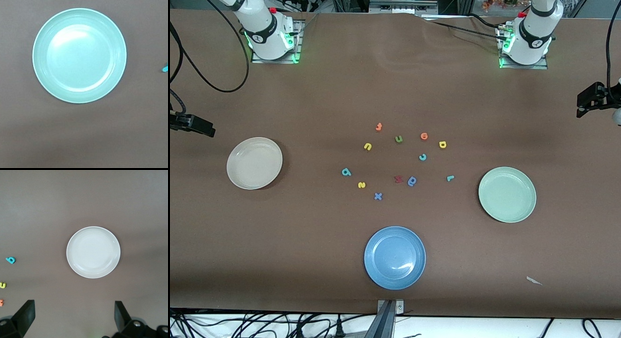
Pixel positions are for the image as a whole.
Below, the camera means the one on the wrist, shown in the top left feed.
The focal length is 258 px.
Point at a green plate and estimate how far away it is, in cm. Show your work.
Pixel: (80, 55)
Edges: (79, 8), (79, 103)
Size in pixels = 103 - 8 = 95 px
Physical size ≈ 19.9 cm
Distance from the camera = focal length * physical size / size in pixels = 258 * 19.9 / 95 = 54.0 cm
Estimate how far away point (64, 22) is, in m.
0.541
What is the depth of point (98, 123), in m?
0.585
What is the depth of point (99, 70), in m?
0.561
